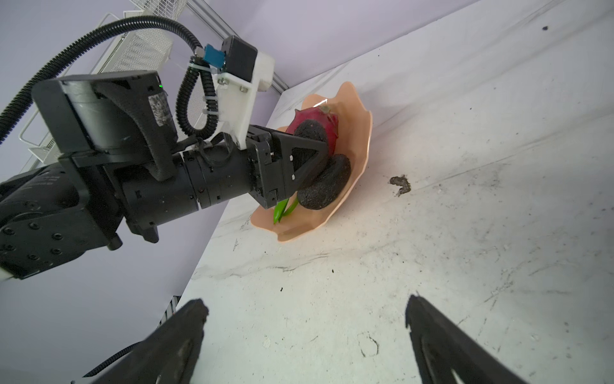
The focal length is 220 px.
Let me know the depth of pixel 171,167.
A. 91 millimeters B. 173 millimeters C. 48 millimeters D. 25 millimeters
B

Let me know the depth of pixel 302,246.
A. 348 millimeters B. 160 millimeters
A

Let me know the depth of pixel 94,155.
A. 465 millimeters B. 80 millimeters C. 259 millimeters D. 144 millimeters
D

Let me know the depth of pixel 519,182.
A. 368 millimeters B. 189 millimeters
B

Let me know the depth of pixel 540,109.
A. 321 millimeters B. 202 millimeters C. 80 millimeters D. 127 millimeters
B

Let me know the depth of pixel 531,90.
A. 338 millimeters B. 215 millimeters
B

